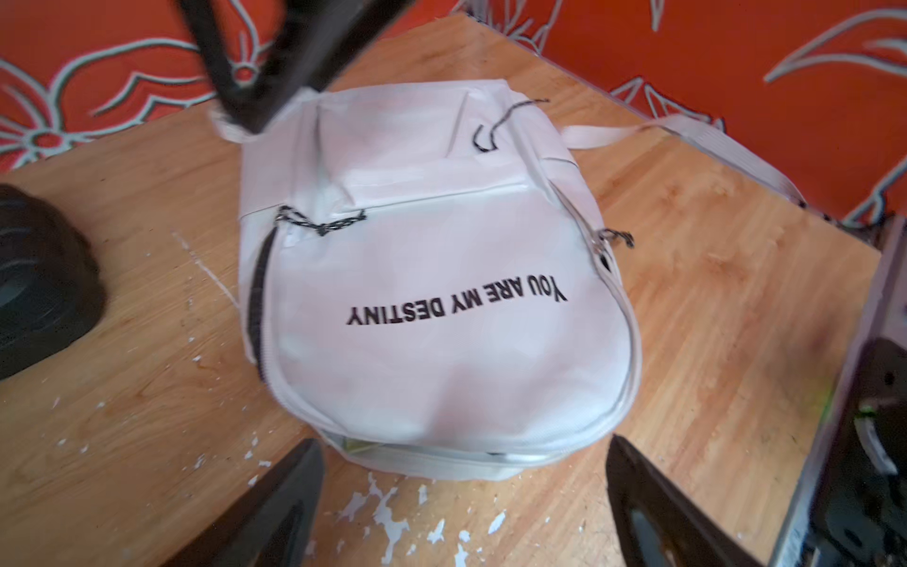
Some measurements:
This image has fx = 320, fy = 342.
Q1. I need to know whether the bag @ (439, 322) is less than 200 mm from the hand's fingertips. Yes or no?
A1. Yes.

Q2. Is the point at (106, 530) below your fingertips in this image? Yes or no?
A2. Yes.

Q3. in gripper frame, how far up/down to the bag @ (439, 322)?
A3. 40 mm down.

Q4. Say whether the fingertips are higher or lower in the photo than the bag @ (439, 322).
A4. Lower.

